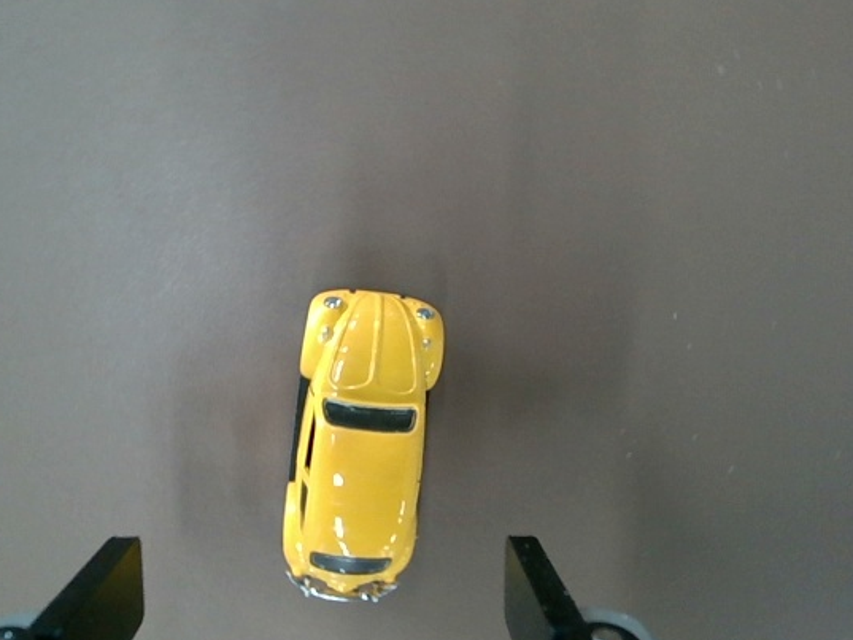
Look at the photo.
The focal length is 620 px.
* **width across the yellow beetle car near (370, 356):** 4.4cm.
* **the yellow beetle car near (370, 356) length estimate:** 10.9cm.
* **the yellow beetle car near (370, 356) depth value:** 19.8cm.
